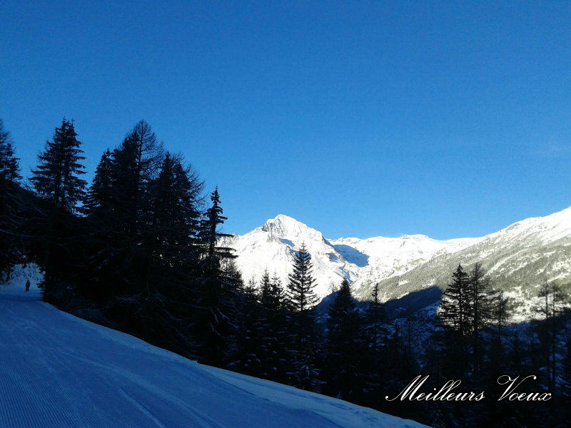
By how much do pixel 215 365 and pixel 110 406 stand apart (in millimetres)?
20053

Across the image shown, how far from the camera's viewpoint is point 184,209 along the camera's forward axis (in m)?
21.6

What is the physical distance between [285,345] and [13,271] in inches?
1332

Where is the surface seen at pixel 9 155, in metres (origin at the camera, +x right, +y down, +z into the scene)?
(-21.90, -4.62, 26.88)

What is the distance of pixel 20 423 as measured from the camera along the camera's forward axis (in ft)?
10.6

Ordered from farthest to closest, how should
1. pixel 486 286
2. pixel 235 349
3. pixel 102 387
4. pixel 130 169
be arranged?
1. pixel 486 286
2. pixel 235 349
3. pixel 130 169
4. pixel 102 387

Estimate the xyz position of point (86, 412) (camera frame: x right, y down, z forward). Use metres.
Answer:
(-2.15, 2.14, 3.65)

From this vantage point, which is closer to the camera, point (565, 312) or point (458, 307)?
point (458, 307)

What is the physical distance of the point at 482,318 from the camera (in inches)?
1012

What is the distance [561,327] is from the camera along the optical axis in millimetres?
29062

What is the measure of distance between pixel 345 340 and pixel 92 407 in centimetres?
2791

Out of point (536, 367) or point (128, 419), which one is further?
point (536, 367)

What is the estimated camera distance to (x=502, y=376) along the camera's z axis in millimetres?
18406

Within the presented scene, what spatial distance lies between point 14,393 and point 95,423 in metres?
1.40

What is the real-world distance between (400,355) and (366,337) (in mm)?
7148

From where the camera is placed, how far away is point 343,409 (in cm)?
552

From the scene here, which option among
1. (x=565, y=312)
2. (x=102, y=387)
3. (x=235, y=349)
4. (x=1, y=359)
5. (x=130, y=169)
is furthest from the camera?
(x=565, y=312)

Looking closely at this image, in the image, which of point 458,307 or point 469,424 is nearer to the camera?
point 469,424

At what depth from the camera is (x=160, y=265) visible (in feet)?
63.4

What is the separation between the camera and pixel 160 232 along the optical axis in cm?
1812

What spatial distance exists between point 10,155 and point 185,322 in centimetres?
1979

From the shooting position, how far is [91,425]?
3.36 metres

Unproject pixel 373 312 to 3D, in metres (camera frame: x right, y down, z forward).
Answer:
(8.29, 9.23, 31.84)
